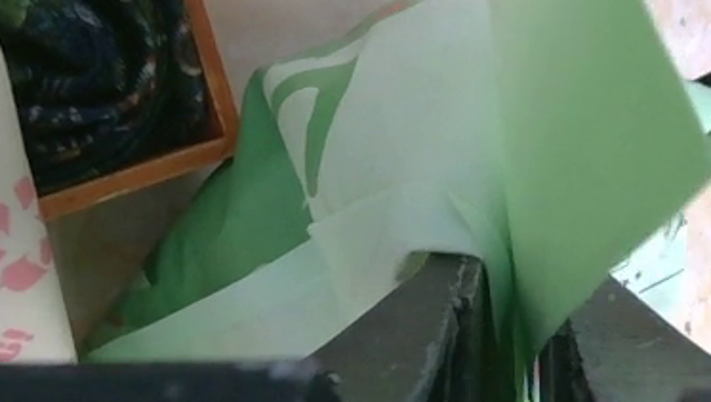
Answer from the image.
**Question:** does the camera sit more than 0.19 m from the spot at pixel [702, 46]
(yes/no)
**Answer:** yes

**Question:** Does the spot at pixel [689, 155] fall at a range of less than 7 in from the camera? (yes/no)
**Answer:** yes

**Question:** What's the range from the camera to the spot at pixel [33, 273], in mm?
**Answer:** 226 mm

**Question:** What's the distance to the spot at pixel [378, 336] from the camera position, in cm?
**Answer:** 9.0 cm

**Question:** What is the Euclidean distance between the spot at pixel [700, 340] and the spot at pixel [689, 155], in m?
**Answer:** 0.437 m

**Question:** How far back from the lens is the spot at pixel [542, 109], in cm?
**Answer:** 9.6 cm

